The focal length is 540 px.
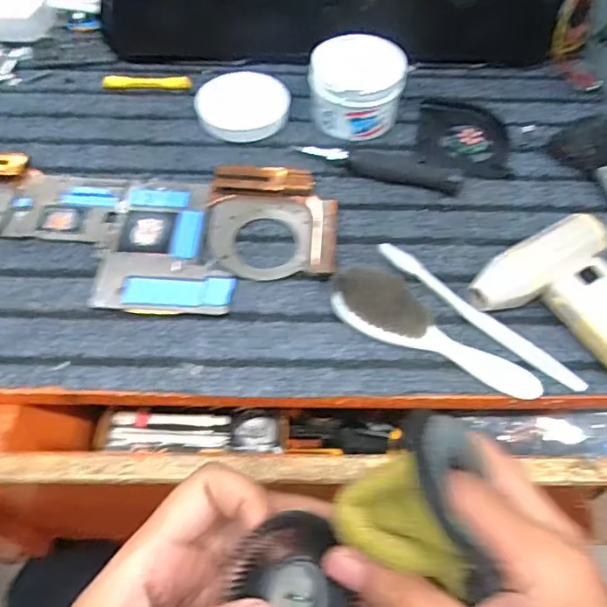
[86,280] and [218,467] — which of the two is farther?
[86,280]

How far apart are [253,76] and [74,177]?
0.597ft

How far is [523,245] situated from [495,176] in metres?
0.109

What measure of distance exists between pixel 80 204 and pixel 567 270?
0.368 m

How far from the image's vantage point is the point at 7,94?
500 millimetres

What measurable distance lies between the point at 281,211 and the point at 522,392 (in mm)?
221

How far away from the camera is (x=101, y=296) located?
380 millimetres

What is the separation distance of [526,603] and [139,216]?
355 mm

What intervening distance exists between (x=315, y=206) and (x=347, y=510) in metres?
0.273

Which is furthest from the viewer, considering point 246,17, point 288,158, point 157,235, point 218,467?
point 246,17

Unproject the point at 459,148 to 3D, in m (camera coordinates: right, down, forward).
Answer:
(0.137, -0.136, 0.473)

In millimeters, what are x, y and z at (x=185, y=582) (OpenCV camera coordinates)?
(-48, 114, 220)

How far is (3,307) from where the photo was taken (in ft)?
1.238

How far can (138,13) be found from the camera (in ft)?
1.664

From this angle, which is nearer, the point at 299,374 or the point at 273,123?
the point at 299,374

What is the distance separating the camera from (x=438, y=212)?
0.437m

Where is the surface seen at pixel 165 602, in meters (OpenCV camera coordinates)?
(-0.054, 0.118, 0.212)

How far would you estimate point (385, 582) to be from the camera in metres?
0.203

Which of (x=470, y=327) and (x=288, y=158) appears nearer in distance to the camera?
(x=470, y=327)

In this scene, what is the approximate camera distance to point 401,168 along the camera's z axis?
1.496ft

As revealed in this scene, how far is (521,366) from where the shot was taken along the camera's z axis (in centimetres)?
36.2

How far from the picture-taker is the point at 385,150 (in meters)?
0.466

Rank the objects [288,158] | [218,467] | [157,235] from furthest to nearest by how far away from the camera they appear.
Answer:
1. [288,158]
2. [157,235]
3. [218,467]
